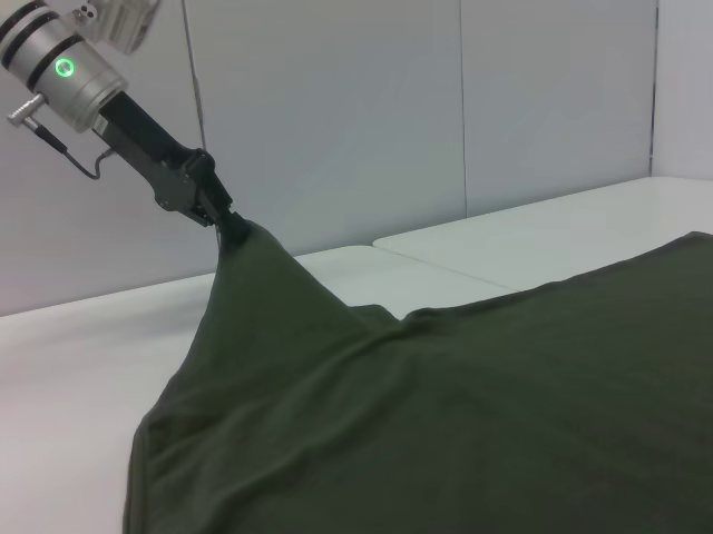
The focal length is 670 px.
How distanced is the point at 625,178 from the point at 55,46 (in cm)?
91.8

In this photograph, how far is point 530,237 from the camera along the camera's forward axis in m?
0.848

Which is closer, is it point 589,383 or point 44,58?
point 589,383

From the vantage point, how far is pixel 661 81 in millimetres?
1120

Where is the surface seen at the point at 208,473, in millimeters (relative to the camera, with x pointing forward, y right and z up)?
(377, -86, -114)

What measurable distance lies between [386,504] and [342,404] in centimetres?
11.0

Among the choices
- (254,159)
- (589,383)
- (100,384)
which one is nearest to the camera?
(589,383)

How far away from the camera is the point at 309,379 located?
18.59 inches

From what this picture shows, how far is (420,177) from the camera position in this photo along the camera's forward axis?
3.129 ft

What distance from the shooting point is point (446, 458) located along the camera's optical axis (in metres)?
0.365

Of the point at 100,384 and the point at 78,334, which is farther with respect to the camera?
the point at 78,334

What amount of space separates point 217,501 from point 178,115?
538 millimetres

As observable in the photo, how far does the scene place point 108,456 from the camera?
0.418m

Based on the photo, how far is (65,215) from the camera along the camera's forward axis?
0.734 meters

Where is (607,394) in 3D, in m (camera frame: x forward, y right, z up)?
(0.422, 0.152, -0.078)

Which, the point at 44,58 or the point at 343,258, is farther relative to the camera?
the point at 343,258

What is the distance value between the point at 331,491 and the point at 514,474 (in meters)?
0.094

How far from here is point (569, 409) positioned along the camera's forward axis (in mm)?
407

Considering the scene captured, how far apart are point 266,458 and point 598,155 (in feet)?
2.956

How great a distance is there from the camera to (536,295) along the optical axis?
61.8 centimetres

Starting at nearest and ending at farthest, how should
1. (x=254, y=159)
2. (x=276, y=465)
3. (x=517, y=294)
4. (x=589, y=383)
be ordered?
(x=276, y=465) < (x=589, y=383) < (x=517, y=294) < (x=254, y=159)

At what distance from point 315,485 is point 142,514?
3.59 inches

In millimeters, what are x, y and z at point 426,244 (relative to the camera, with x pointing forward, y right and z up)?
(868, 81, 32)
